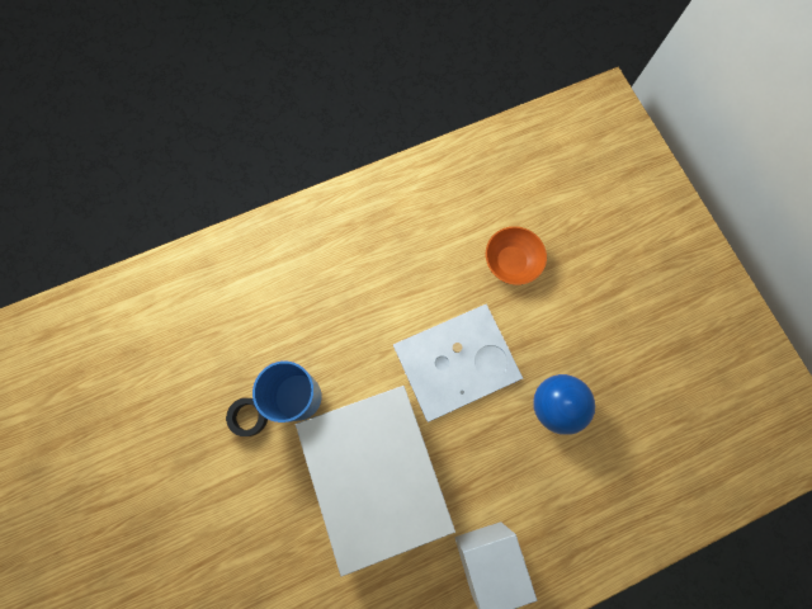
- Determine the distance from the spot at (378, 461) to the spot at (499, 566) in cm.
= 16.8
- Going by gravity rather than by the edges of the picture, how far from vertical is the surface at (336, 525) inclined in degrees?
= 90
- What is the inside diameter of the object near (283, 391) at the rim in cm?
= 6.2
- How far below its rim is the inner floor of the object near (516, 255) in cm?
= 2.2
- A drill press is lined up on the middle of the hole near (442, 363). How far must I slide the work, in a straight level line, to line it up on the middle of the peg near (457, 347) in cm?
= 2.8
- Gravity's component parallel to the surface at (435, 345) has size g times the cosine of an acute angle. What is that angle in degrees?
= 90
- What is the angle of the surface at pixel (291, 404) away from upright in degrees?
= 90
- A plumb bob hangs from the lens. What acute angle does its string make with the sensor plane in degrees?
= 76
